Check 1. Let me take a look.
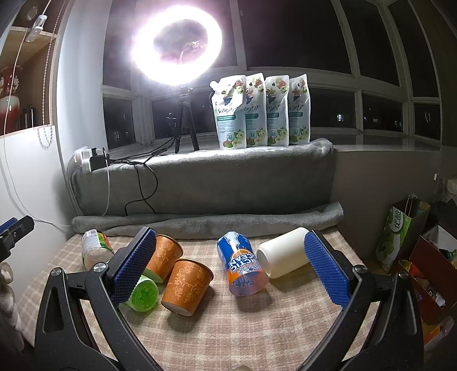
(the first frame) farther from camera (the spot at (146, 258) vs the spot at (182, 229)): The spot at (182, 229).
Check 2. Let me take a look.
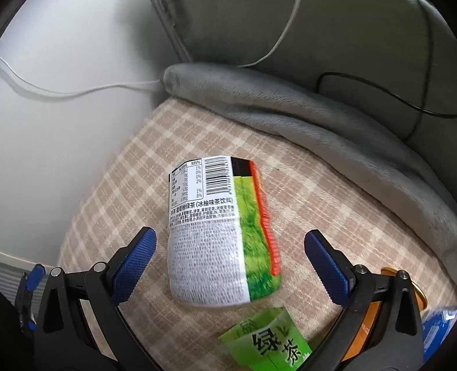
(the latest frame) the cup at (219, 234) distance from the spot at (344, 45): 17.7 cm.
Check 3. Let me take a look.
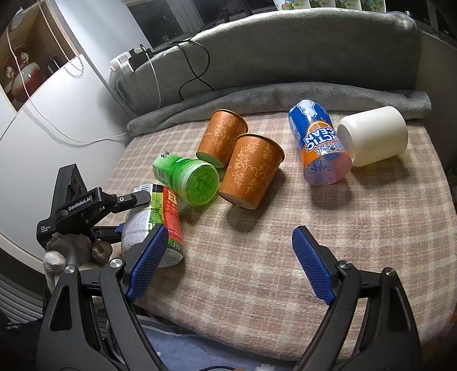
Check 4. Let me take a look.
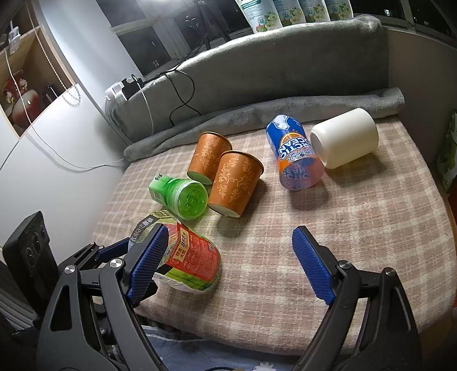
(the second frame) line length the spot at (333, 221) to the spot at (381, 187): 6.3 cm.
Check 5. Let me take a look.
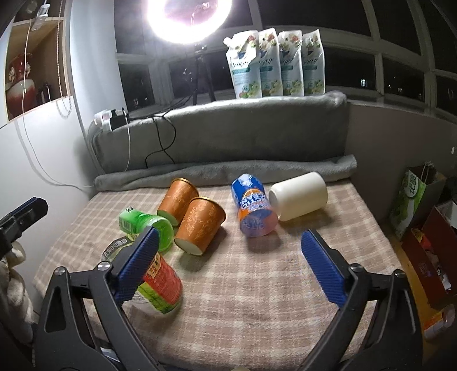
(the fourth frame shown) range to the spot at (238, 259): 22.6 cm.
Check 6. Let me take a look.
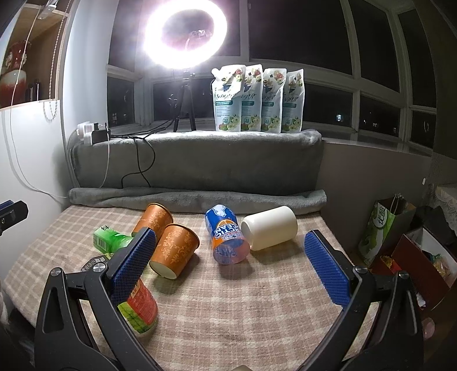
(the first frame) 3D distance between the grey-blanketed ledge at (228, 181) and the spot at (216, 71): 91.1 cm.
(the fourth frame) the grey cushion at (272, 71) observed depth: 31.3 cm.
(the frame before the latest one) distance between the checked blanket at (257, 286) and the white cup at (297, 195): 16.2 cm.
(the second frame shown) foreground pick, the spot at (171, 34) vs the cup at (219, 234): The cup at (219, 234).
